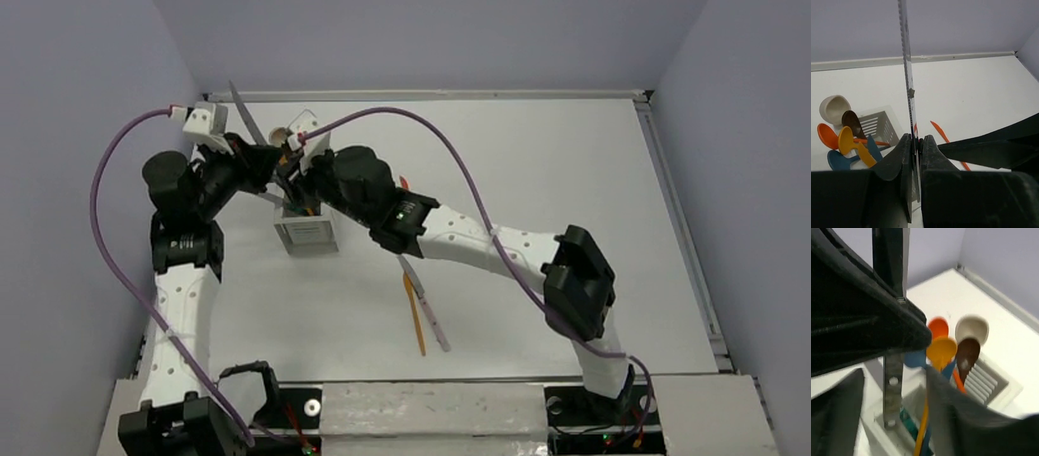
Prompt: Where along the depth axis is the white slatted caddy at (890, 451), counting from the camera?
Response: Approx. 259 mm.

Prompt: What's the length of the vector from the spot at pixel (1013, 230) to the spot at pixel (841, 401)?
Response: Approx. 581 mm.

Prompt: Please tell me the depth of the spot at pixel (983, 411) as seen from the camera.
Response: Approx. 83 mm.

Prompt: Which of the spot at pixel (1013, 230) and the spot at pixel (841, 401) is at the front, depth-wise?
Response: The spot at pixel (841, 401).

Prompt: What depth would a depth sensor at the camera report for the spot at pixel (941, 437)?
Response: Approx. 97 mm.

